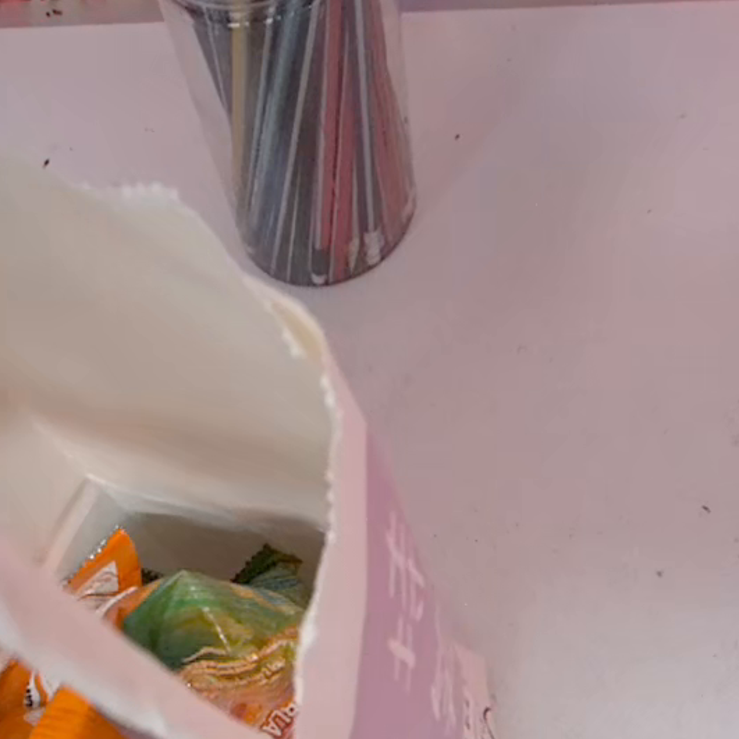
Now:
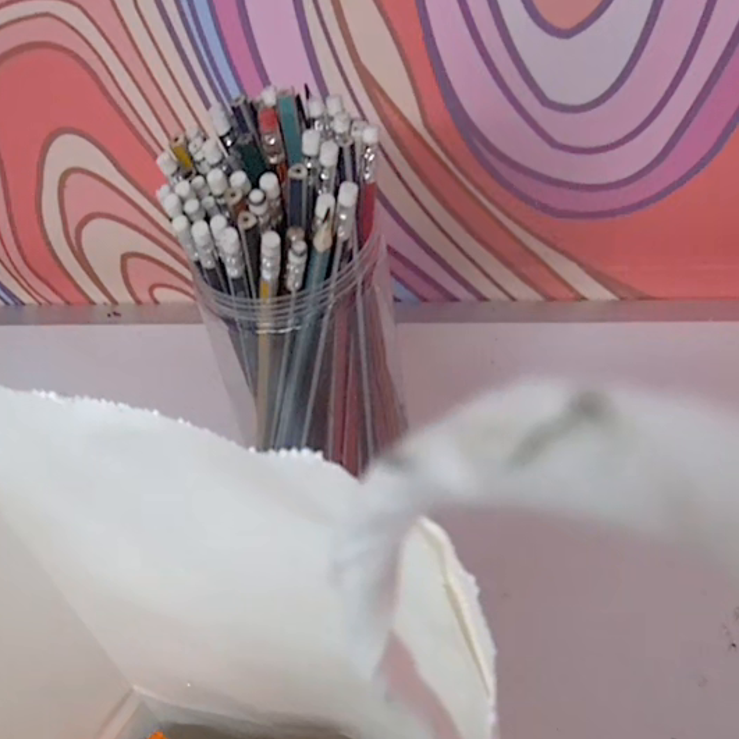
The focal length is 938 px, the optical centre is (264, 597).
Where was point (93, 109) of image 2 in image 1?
out of view
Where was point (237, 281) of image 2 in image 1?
out of view
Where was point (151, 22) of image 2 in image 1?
out of view
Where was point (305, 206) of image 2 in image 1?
out of view
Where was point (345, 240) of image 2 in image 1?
out of view
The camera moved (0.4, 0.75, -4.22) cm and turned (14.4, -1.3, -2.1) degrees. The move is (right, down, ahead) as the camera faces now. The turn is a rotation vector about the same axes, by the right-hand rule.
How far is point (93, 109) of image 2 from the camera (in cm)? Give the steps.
Same point in image 1: out of view, so can't triangulate
Depth by eye ≈ 55.5 cm
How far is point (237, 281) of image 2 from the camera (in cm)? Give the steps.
Same point in image 1: out of view, so can't triangulate
Depth by eye ≈ 37.1 cm
